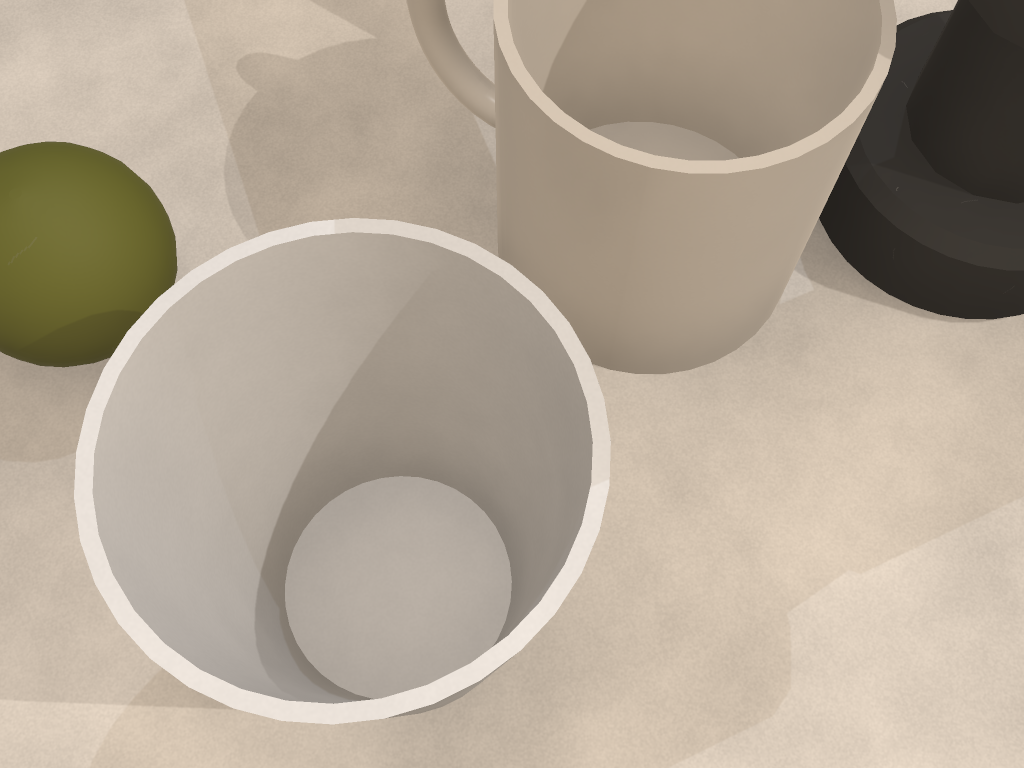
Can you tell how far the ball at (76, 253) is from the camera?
257 mm
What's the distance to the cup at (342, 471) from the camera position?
274 mm
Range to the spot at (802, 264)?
314 mm
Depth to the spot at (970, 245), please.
277 mm
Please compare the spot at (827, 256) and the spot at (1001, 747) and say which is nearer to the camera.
the spot at (1001, 747)
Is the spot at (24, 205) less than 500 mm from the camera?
yes
